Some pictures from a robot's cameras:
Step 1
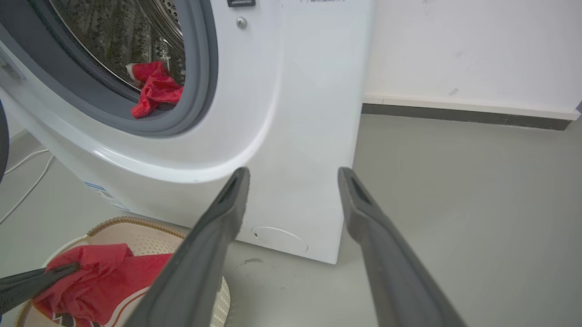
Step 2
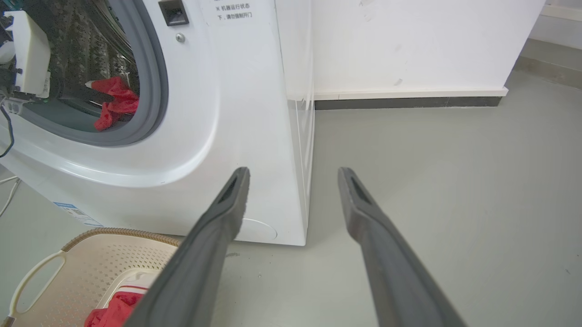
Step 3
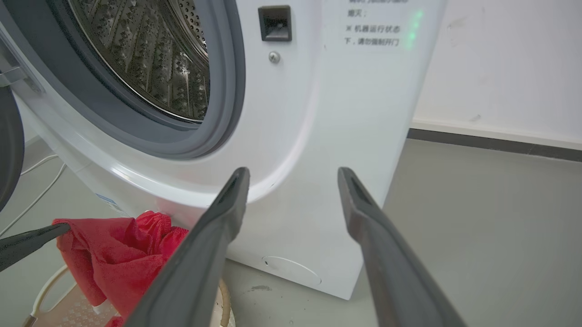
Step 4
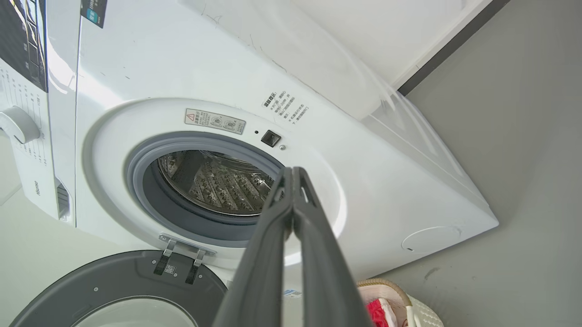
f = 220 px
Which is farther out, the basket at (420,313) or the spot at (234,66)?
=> the basket at (420,313)
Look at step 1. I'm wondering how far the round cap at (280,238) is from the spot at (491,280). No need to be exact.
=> 436 mm
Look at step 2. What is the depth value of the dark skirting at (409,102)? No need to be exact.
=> 847 mm
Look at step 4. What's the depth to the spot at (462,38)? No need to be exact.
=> 718 mm
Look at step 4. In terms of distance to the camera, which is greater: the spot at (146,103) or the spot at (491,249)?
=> the spot at (491,249)
